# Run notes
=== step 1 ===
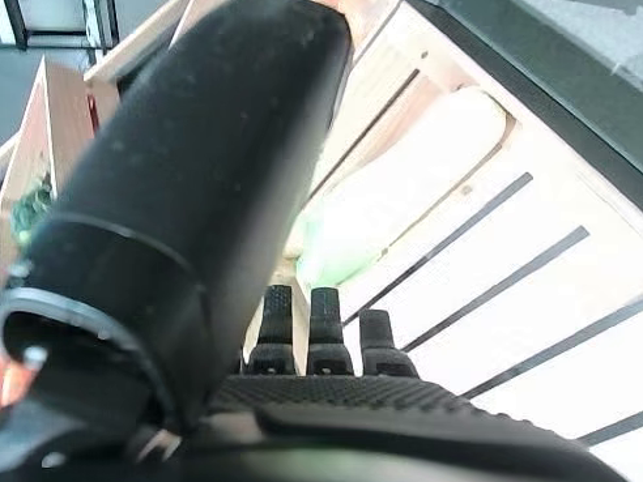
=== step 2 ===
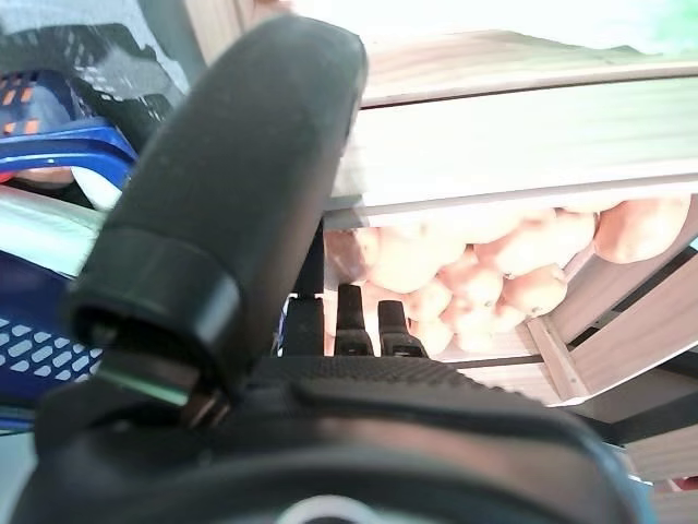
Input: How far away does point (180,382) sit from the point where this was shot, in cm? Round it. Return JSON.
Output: {"result_cm": 5}
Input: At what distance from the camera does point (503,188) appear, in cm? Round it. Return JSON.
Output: {"result_cm": 14}
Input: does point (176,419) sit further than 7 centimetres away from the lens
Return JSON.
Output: {"result": false}
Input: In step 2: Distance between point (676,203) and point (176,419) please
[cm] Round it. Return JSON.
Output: {"result_cm": 37}
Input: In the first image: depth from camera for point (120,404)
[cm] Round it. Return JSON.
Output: {"result_cm": 5}
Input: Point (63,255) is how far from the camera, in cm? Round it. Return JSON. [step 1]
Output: {"result_cm": 5}
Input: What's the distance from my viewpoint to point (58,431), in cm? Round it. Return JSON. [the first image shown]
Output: {"result_cm": 5}
